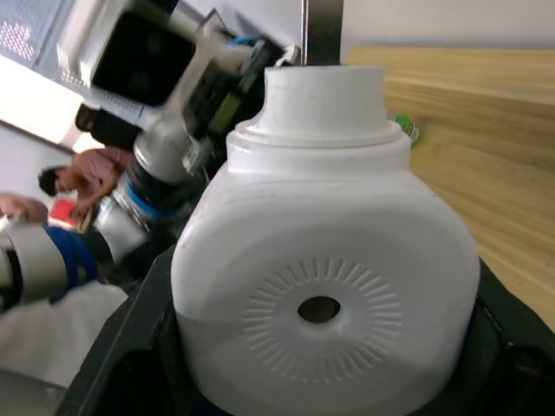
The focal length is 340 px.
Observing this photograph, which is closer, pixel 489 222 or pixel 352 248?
pixel 352 248

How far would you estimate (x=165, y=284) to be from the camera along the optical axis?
0.233ft

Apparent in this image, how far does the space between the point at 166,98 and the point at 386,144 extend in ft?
0.45

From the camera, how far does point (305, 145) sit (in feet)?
0.20

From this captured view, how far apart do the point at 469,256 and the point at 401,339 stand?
0.02m

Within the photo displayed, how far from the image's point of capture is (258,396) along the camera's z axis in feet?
0.22

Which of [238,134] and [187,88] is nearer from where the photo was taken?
[238,134]

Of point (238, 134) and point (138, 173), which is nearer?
point (238, 134)

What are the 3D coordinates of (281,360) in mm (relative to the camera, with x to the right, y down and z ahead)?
(1, 30, 66)

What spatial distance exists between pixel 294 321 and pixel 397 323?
1.9 cm

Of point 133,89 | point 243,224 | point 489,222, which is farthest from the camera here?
point 489,222

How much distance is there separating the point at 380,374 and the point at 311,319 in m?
0.02

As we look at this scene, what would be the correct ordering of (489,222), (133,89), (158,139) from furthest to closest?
(489,222), (158,139), (133,89)

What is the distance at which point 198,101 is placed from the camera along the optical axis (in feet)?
0.56

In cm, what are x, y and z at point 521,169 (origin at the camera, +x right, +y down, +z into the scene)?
(22.6, -3.6, 31.2)

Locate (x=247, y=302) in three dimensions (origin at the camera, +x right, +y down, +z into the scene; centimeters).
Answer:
(-0.6, 1.7, 6.1)

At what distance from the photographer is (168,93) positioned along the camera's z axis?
0.17 metres

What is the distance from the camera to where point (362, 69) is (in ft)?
0.20

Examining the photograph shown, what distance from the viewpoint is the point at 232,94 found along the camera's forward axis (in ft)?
0.55

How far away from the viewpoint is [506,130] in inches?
13.22

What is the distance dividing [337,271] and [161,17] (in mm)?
137

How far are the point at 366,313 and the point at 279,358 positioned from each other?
1.9cm

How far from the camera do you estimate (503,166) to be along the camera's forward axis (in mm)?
325
